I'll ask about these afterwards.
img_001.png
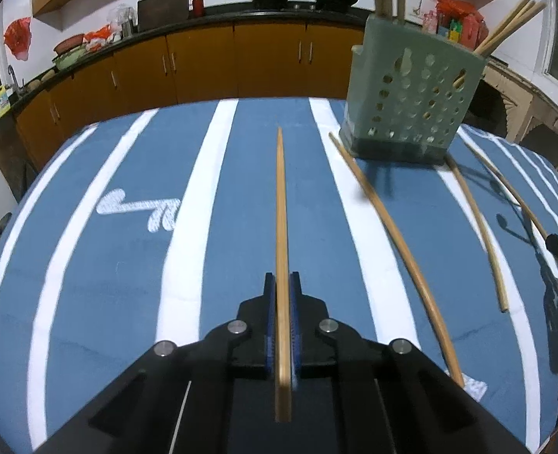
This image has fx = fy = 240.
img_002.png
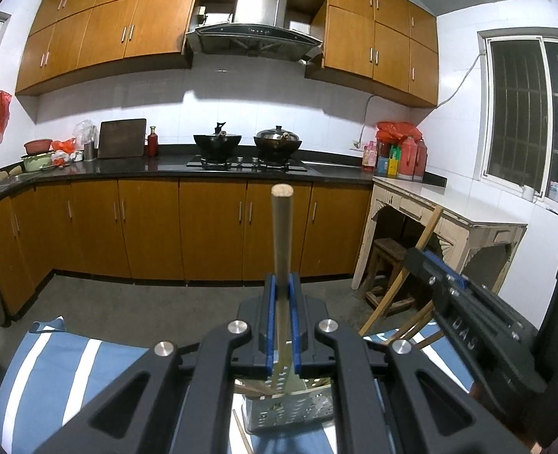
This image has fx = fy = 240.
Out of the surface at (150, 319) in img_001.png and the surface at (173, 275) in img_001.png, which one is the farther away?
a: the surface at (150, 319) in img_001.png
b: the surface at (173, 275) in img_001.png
b
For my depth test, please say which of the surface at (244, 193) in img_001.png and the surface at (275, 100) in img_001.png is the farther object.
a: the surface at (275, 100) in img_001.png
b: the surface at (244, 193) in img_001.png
a
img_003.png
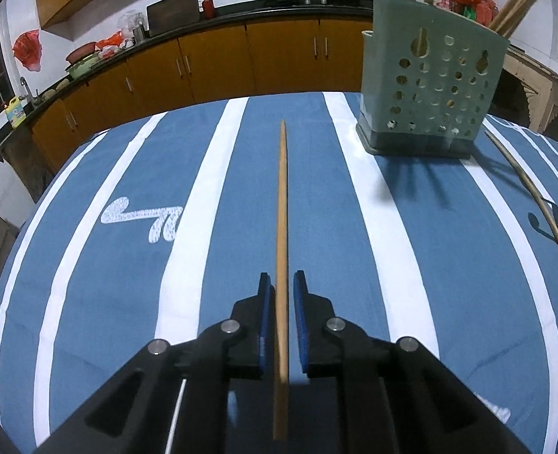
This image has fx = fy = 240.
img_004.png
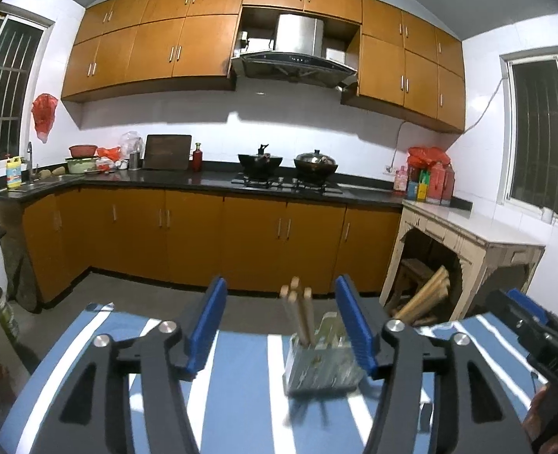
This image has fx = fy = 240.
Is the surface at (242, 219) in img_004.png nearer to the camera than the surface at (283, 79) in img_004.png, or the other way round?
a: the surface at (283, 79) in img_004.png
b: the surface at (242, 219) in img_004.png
b
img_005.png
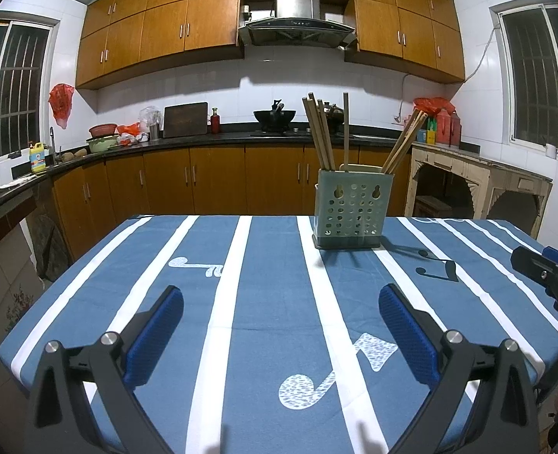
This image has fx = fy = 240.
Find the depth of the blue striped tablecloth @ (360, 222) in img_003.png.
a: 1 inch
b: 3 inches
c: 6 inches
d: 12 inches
c
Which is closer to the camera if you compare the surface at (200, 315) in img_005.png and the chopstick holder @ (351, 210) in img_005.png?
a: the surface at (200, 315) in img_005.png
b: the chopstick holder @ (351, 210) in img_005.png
a
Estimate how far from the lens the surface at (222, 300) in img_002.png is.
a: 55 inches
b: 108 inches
a
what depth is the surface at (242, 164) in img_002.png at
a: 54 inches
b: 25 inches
a
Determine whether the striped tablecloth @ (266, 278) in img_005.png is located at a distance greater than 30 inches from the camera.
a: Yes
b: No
b
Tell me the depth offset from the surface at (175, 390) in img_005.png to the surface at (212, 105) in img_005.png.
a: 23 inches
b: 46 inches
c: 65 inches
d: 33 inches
c
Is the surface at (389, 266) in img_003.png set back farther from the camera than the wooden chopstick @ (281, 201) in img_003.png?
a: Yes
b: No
b
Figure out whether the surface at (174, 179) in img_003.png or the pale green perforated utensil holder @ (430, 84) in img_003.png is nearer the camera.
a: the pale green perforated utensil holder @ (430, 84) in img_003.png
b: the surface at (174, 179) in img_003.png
a
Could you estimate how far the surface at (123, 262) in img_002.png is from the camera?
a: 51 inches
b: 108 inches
a
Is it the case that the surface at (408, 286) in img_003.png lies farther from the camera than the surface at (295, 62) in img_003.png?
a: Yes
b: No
b
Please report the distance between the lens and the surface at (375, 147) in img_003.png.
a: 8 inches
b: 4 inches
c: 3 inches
a
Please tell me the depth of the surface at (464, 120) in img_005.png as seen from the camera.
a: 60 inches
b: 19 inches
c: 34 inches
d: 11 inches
a
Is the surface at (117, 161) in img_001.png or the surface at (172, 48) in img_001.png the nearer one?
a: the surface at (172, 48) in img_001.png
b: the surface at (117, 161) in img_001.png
b
